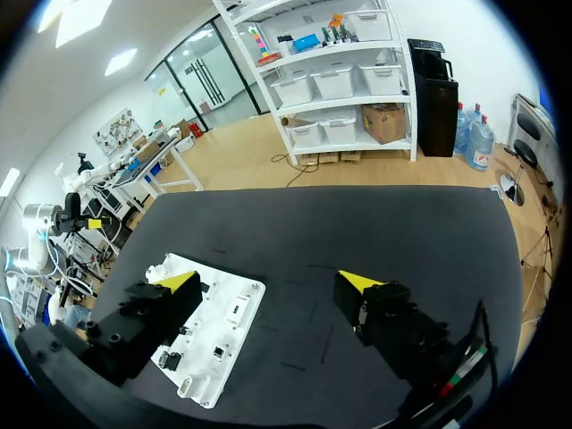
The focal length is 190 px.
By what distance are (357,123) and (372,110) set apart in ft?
1.06

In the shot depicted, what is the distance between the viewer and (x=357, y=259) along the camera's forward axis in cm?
25.9

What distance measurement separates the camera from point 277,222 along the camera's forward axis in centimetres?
37.6

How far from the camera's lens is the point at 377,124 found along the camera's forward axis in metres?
1.15

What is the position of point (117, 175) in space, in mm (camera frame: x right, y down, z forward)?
(-1848, -395, 1605)

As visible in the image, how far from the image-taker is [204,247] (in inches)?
16.10

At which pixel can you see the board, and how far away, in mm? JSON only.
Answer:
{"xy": [234, 308], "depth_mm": 251}

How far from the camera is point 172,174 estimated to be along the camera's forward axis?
272.4 cm

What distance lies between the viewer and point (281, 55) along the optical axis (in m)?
1.02

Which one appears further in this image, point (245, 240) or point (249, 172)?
point (249, 172)

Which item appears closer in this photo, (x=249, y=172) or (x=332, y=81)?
(x=332, y=81)

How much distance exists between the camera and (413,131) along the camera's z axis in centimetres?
105.3

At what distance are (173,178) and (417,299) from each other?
119.97 inches

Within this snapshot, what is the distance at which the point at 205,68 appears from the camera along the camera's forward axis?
8.175 feet

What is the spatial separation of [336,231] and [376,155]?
1396mm

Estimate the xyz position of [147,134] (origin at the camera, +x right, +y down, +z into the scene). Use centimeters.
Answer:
(-259.6, -152.1, 297.2)

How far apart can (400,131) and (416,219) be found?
4.310 ft

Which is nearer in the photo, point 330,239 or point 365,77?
point 330,239
